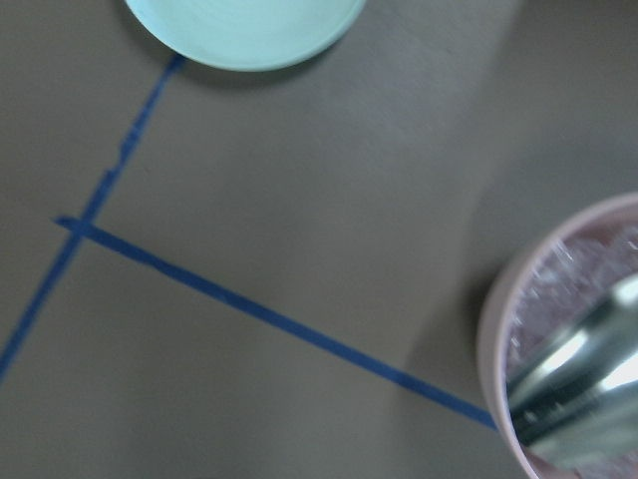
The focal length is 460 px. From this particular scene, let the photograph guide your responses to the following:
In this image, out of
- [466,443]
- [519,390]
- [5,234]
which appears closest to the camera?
[519,390]

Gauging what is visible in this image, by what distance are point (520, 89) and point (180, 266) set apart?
0.946 ft

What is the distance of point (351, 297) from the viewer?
0.337m

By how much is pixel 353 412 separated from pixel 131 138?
253 mm

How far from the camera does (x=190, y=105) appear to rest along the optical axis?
33.2cm

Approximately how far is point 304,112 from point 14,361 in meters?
0.266

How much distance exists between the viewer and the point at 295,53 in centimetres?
32.9

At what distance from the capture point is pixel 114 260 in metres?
0.323

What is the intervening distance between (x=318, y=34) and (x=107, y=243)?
0.211 metres

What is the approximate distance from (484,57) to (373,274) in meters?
0.188

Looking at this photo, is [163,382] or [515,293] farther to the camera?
[163,382]

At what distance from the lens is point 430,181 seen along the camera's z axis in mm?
345

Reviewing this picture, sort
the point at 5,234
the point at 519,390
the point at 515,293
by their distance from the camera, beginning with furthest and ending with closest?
the point at 5,234 > the point at 519,390 > the point at 515,293

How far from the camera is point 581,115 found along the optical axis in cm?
35.8

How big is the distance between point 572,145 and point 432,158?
112 mm

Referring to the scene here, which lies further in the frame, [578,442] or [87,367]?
[87,367]

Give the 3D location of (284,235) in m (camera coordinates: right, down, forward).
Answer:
(-0.026, -0.002, 0.334)

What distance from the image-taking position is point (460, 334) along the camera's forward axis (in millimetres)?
342

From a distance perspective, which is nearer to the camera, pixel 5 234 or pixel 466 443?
pixel 5 234

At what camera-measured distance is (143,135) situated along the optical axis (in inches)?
12.92

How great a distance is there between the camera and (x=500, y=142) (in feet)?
1.152

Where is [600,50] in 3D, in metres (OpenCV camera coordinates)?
(0.221, -0.148, 0.362)

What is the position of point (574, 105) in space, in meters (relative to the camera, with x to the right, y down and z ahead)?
(0.198, -0.103, 0.358)
